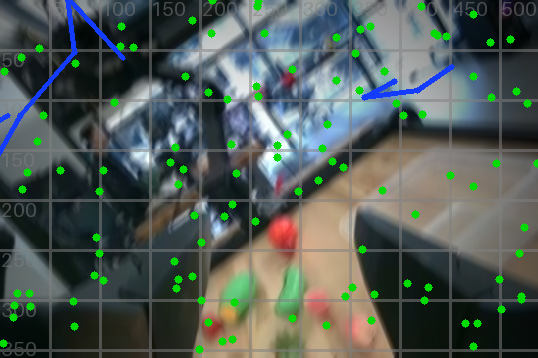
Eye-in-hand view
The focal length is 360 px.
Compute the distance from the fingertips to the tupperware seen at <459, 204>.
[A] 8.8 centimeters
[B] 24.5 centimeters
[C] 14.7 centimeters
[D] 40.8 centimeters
[D] 40.8 centimeters
